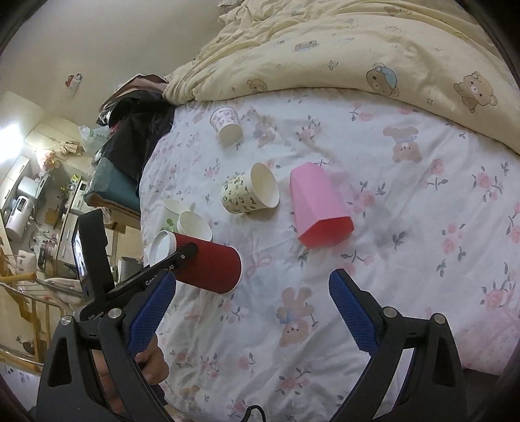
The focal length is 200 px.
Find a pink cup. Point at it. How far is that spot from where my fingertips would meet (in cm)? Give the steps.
Where the fingertips would meet: pixel (253, 270), depth ≈ 12.9 cm
Pink cup: pixel (324, 223), depth ≈ 19.4 cm
Ahead = object depth - fingertip depth = 19.4 - 12.9 = 6.5 cm
Right of the fingertips ≈ 7.2 cm
Down from the fingertips ≈ -2.9 cm
Distance = √(ahead² + right² + down²) = √(6.5² + 7.2² + (-2.9)²) = 10.1 cm
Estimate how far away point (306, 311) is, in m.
0.22
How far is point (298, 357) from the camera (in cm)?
19.5
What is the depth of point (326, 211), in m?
0.19
